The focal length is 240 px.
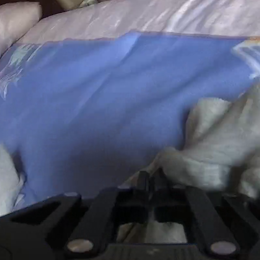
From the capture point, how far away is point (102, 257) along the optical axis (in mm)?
54

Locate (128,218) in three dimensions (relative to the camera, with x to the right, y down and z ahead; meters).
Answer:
(-0.001, 0.034, 0.089)

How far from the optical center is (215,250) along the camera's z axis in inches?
2.10

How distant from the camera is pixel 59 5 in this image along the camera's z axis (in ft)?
7.415

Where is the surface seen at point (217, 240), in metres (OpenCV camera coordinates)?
(0.023, 0.030, 0.057)

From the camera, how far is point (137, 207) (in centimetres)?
8.8

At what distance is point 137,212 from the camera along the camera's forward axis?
0.290ft

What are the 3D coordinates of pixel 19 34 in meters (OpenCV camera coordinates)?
(-0.386, -0.323, 0.726)

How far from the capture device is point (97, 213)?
2.93 inches

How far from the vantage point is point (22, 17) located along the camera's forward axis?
0.721 meters

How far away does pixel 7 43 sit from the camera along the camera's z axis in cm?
71.4

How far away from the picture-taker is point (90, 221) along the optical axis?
69 mm
